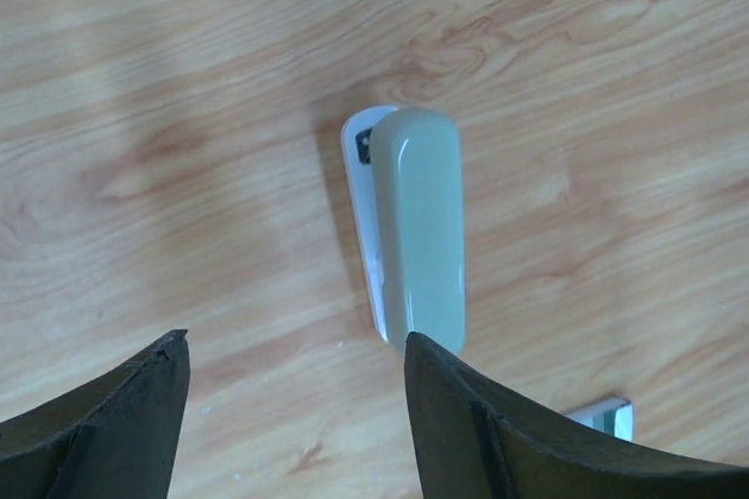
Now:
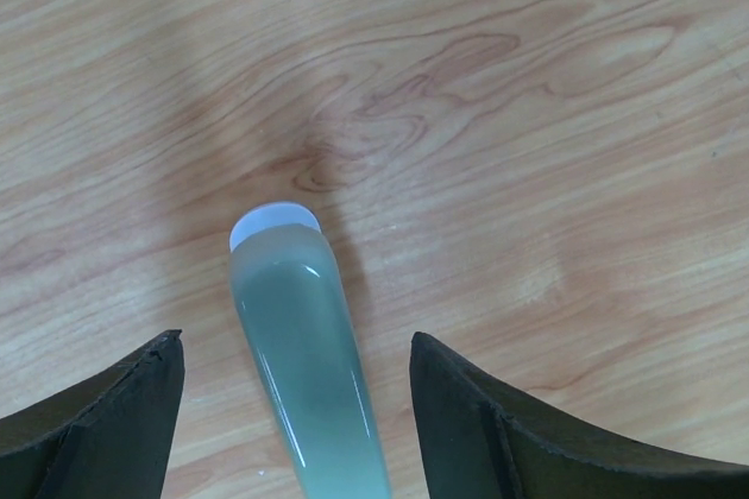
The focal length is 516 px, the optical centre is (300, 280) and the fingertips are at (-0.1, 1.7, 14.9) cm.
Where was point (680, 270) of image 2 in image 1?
[647, 183]
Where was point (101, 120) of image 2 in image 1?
[250, 28]
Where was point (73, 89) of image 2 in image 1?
[230, 1]
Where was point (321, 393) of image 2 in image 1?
[431, 246]
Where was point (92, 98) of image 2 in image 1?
[244, 9]
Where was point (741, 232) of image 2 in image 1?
[686, 155]
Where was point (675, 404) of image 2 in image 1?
[640, 290]
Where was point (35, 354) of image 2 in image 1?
[167, 230]
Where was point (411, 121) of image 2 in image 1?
[475, 52]
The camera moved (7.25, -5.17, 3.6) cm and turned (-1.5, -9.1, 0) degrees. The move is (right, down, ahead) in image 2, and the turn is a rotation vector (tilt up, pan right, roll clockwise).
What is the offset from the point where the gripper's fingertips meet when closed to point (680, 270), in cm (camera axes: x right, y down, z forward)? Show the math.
Same point in image 1: (647, 183)
Lens distortion: small
Corrected for the turn = (647, 183) rotated by (1.5, 9.1, 0) degrees = (784, 155)
Shift in y = 155 - 270 = -115 px
Pixels from centre = 155 - 280 = -125 px
Depth = (focal length · move down - pixels from centre · move ahead) / shift = (516 · (-5.17) - (-125) · 3.6) / (-115) = (-2667.72 - (-450)) / (-115) = -2217.72 / (-115) = 19.3 cm
Right of the camera ≈ 14.4 cm
Down from the camera ≈ -0.4 cm
From the fingertips = (right, down, depth) - fingertips = (14.4, -0.4, 19.3) - (-0.1, 1.7, 14.9) = (14.5, -2.1, 4.4) cm
Would the fingertips close on that exact spot? no
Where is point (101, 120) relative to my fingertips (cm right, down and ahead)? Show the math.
Same point in image 1: (250, 28)
Lens distortion: small
Corrected for the turn = (250, 28) rotated by (1.5, 9.1, 0) degrees = (332, 12)
Shift in x = 332 - 101 = 231 px
Pixels from centre = 332 - 300 = 32 px
Depth = (focal length · move right - pixels from centre · move ahead) / shift = (516 · 7.25 - 32 · 3.6) / 231 = (3741 - 115.2) / 231 = 3625.8 / 231 = 15.7 cm
Right of the camera = (x - centre x) · depth / focal length = (101 - 300) · 15.7 / 516 = -6.1 cm
Down from the camera = (y - centre y) · depth / focal length = (120 - 280) · 15.7 / 516 = -4.9 cm
From the fingertips = (right, down, depth) - fingertips = (-6.1, -4.9, 15.7) - (-0.1, 1.7, 14.9) = (-6.0, -6.6, 0.8) cm
Would the fingertips close on that exact spot? no
